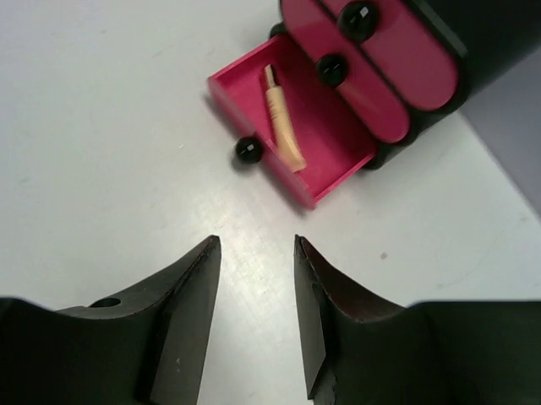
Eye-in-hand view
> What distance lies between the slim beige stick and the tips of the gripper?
223 mm
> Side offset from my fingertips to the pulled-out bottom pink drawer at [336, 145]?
right: 80 mm
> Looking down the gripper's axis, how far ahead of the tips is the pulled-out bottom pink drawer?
214 mm
